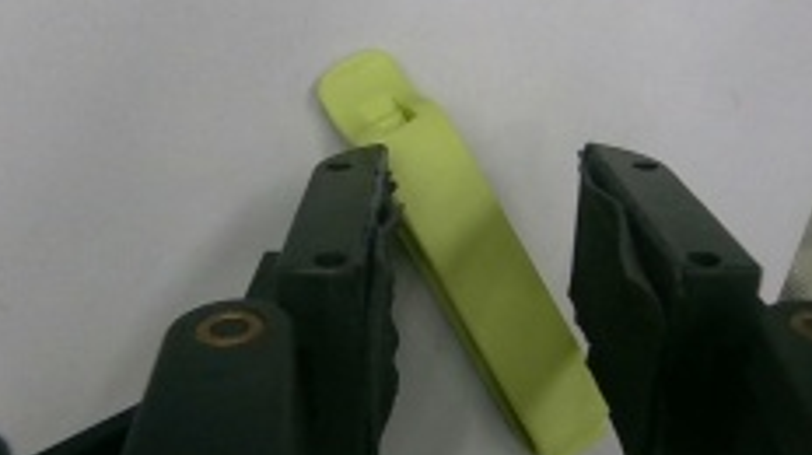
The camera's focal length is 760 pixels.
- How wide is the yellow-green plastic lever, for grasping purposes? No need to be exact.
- 14 mm
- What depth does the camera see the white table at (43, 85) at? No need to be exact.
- 105 mm
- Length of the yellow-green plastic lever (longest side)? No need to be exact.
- 68 mm
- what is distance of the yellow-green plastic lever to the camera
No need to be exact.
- 111 mm
